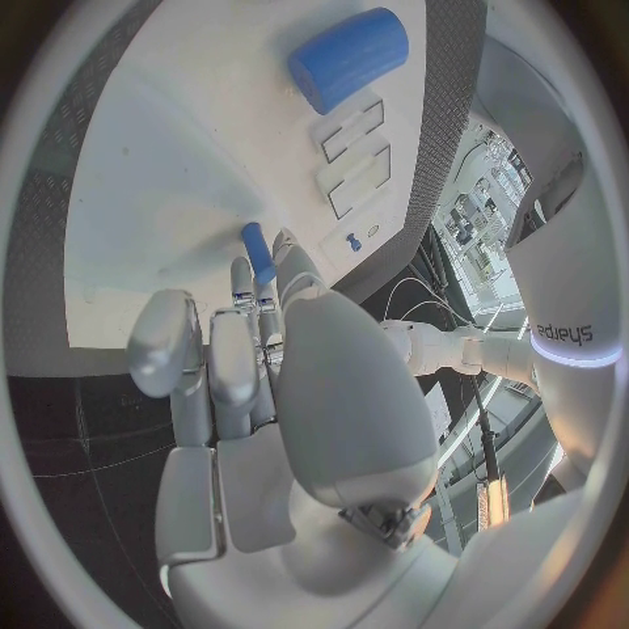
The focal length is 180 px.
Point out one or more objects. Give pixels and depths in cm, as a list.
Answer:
- small blue peg [258,250]: 12.7 cm

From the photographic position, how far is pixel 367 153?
11.9cm

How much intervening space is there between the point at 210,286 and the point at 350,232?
18.6 cm

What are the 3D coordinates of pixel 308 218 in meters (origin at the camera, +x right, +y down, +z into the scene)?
(0.001, -0.079, 0.173)

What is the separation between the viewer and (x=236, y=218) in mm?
129

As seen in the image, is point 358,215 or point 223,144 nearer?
point 223,144

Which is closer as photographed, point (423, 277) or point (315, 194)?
point (315, 194)

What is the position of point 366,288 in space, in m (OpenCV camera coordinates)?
(0.187, -0.063, 0.545)

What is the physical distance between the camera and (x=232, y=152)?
0.288ft

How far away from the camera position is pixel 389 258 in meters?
0.43

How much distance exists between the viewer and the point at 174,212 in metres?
0.10

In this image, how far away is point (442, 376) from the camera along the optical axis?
95.8cm

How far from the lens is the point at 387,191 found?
20.0 cm

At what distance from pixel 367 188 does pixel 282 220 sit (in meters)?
0.09

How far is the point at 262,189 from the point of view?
12.1cm

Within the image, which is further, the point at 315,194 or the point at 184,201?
the point at 315,194

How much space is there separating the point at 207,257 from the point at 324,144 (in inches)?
4.89

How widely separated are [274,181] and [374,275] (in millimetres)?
416
